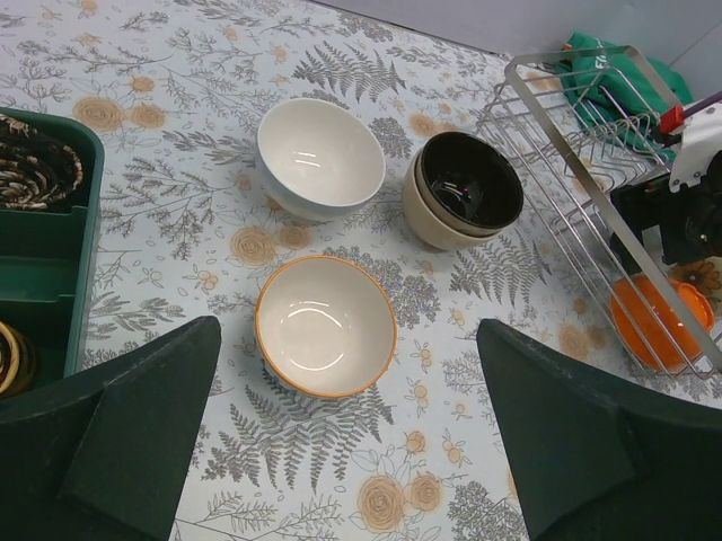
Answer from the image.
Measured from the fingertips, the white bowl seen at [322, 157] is 312 mm away.
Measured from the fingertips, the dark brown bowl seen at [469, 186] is 356 mm away.
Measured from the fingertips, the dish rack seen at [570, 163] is 397 mm away.
